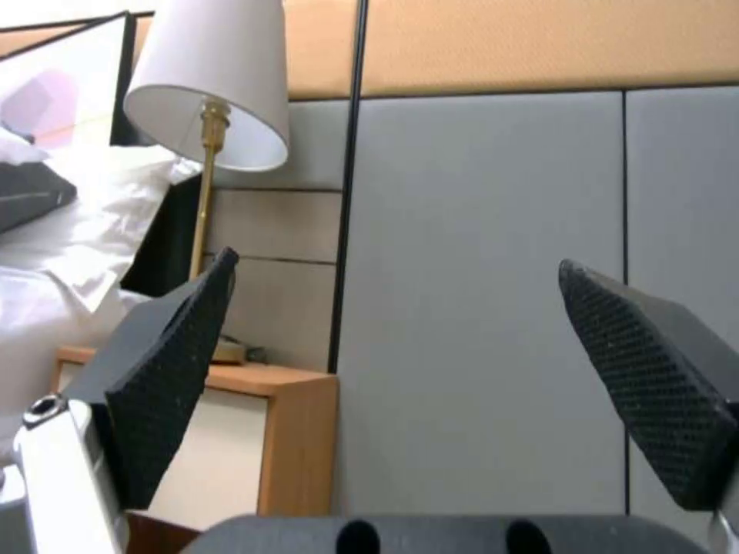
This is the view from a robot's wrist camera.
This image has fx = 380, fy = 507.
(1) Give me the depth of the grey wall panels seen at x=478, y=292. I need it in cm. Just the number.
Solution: 74.0
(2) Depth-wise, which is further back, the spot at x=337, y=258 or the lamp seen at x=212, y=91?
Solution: spot at x=337, y=258
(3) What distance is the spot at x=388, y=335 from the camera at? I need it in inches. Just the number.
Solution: 30.5
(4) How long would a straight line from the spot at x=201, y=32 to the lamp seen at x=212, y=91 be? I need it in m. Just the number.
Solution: 0.101
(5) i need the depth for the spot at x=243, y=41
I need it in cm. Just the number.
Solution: 65.8
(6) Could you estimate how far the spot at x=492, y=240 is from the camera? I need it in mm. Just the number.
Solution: 746
